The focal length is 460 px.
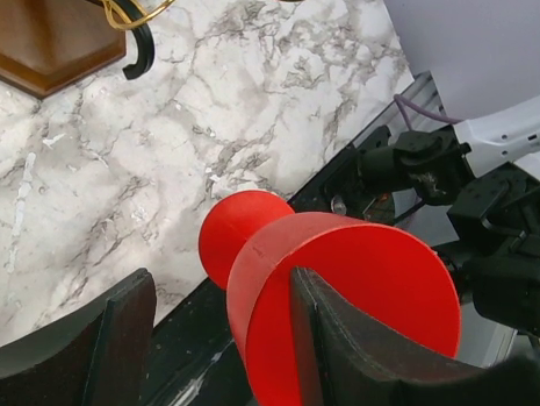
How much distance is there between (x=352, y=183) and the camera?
614 millimetres

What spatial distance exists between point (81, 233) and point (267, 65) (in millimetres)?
298

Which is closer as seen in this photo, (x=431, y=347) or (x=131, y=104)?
(x=431, y=347)

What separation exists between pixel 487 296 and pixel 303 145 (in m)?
0.28

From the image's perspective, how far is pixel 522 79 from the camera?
75.4 cm

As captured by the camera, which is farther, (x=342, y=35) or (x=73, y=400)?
(x=342, y=35)

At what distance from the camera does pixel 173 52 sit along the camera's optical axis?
442 millimetres

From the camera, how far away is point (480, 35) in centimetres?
75.3

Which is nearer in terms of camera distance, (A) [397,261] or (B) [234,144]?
(A) [397,261]

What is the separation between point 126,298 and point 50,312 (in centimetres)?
25.9

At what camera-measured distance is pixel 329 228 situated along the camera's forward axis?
6.07 inches

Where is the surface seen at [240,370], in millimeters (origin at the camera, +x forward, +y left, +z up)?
(446, 29, -166)

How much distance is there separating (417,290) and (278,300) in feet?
0.18

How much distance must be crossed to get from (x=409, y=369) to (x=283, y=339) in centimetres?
9.3

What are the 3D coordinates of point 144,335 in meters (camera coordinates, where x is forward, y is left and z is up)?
(0.126, 0.036, -0.038)

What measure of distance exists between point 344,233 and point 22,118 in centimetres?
28.5

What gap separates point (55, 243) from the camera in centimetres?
33.6

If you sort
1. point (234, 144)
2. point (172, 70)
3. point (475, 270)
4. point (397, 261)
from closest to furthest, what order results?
point (397, 261) < point (475, 270) < point (172, 70) < point (234, 144)

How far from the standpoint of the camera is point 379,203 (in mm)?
660

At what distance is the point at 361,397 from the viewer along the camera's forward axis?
63 millimetres

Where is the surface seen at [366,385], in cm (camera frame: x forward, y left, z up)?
(6.1, -1.3, -2.5)

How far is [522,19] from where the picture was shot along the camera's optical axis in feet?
2.33

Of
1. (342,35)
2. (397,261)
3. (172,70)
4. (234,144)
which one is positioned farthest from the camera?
(342,35)
